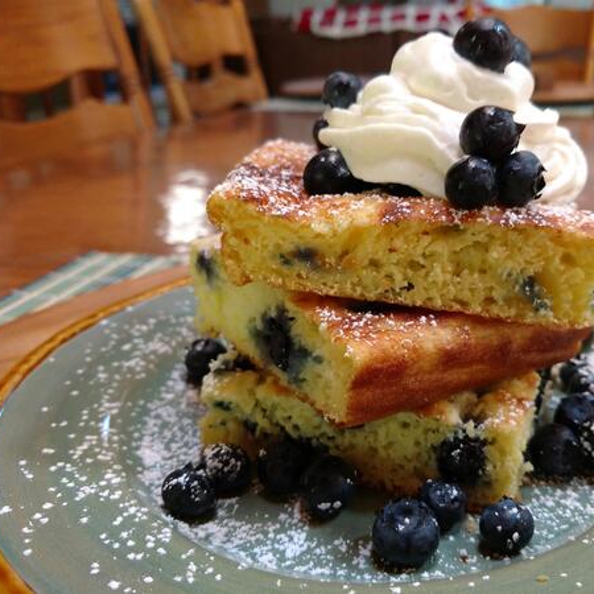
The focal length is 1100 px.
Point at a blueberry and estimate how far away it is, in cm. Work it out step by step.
Location: (281, 343)
Endpoints: (265, 312), (300, 382)
Apparent size = √((300 − 265)² + (382 − 312)²) = 78 px
Physical size ≈ 1.9 cm
Distance from the camera = focal length × physical size ÷ apparent size = 1100 × 1.9 ÷ 78 = 26.8 cm
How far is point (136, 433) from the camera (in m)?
0.271
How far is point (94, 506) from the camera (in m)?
0.237
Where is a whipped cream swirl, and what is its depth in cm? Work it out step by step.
Location: (434, 120)
Endpoints: (329, 110), (569, 133)
Apparent size = √((569 − 329)² + (133 − 110)²) = 241 px
Physical size ≈ 6.2 cm
Distance from the camera = focal length × physical size ÷ apparent size = 1100 × 6.2 ÷ 241 = 28.3 cm
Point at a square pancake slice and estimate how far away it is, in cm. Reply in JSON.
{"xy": [409, 247], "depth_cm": 26.3}
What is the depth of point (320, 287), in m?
0.267
